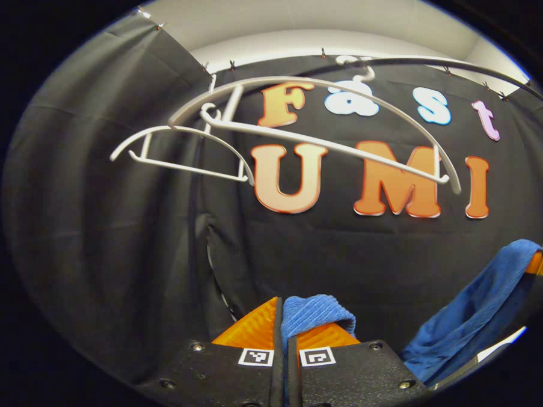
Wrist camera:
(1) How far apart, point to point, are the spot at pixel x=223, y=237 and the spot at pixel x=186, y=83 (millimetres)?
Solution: about 897 mm
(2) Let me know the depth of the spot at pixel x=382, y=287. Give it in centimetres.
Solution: about 63.0 cm
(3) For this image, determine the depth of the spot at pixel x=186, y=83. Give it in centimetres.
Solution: about 69.1 cm
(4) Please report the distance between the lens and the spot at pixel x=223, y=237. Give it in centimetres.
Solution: about 92.4 cm
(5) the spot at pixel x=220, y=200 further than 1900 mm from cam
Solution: no
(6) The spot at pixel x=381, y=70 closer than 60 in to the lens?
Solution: yes
